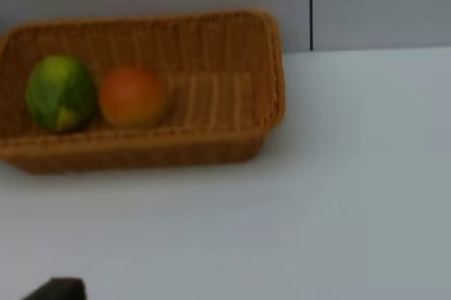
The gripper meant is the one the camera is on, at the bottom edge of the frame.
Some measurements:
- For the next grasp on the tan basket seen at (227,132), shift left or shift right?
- Left
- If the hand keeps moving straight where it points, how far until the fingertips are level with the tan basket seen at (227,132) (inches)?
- 16.5 in
